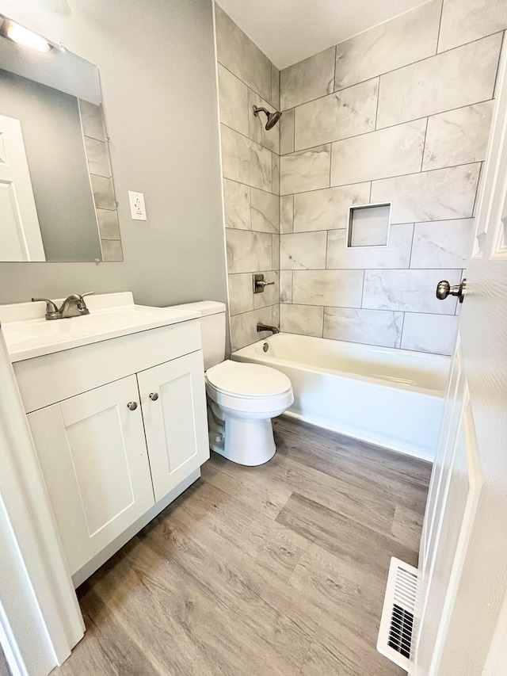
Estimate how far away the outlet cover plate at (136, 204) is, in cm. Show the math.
Edge pixels: (135, 191), (139, 221)
Actual size ≈ 14.7 cm
Apparent size = √((139 - 135)² + (221 - 191)²) = 30 px
Focal length ≈ 280 px
Depth = focal length · actual size / apparent size = 280 · 14.7 / 30 = 137.2 cm
